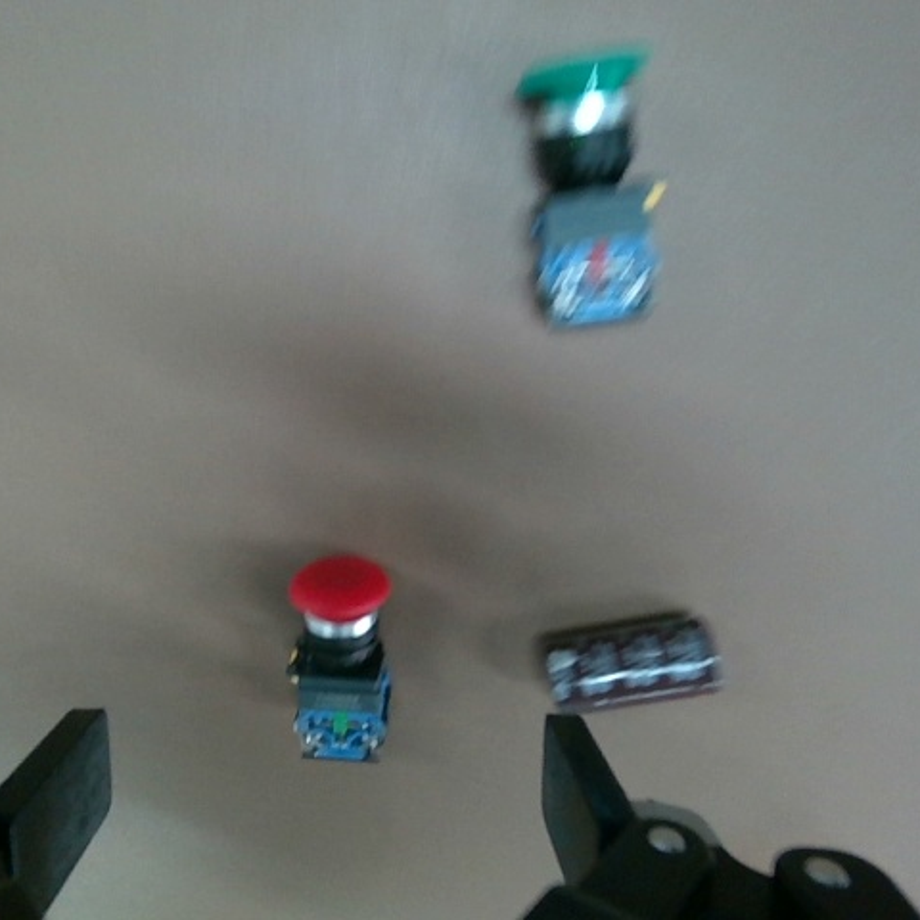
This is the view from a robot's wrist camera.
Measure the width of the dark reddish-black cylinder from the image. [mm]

Approx. 31mm

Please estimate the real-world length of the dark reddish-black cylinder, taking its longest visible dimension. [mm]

Approx. 64mm

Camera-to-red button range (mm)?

Approx. 281mm

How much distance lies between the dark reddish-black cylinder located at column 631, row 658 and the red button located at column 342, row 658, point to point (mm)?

Approx. 110mm

